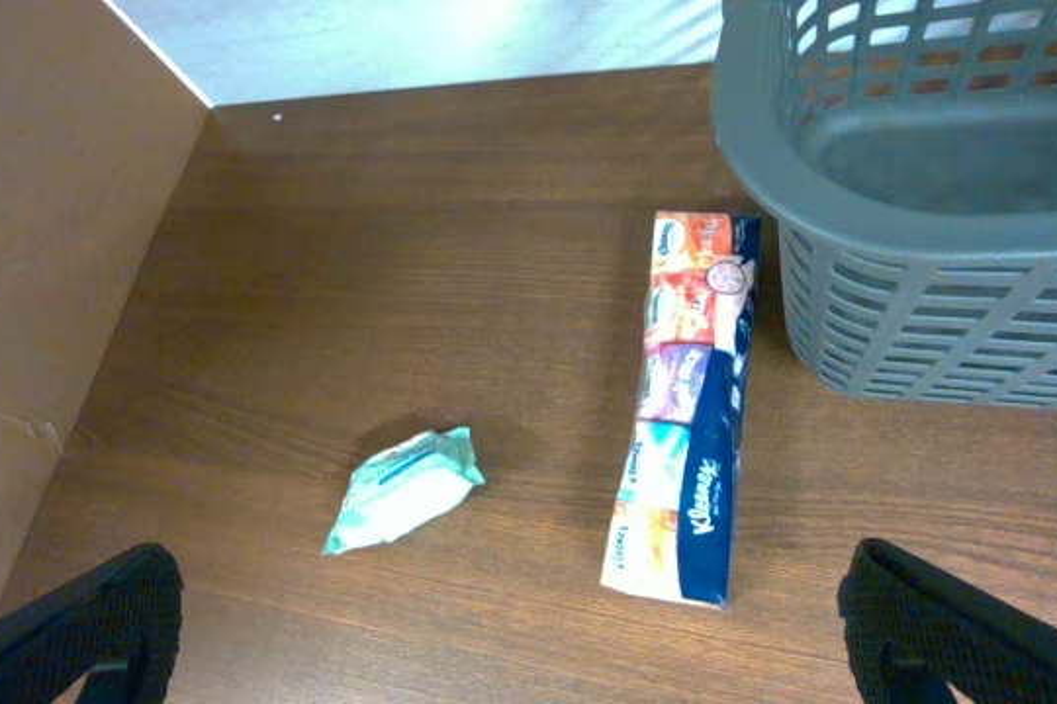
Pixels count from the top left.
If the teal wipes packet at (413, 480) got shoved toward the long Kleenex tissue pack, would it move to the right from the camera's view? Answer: yes
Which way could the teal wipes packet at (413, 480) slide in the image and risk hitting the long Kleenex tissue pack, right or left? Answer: right
